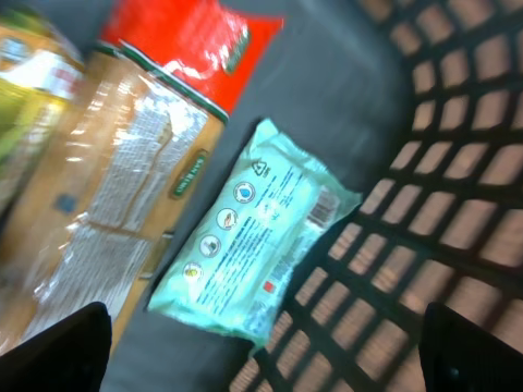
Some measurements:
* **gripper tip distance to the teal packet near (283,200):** 13cm
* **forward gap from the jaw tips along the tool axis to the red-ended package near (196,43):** 13cm
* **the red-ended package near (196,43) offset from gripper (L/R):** Left by 3cm
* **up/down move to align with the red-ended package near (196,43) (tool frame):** Up by 6cm
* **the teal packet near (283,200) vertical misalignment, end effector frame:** Down by 3cm
